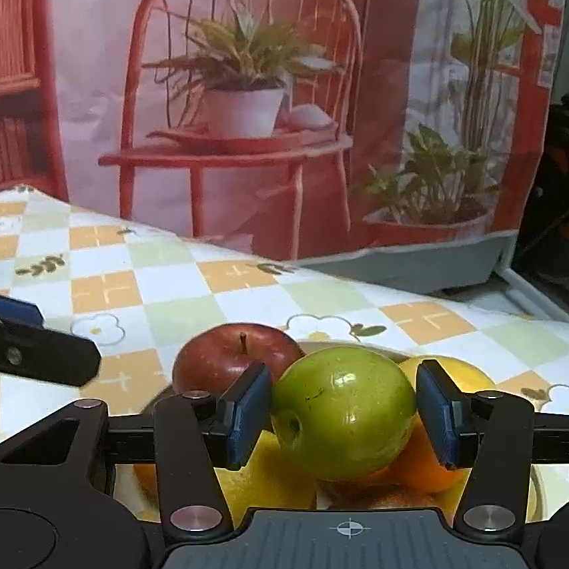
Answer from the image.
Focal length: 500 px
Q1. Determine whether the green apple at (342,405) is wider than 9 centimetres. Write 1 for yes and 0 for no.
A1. 0

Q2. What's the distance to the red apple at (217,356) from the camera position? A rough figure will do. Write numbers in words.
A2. Twenty-two centimetres.

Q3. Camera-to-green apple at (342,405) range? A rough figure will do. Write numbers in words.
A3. Thirteen centimetres.

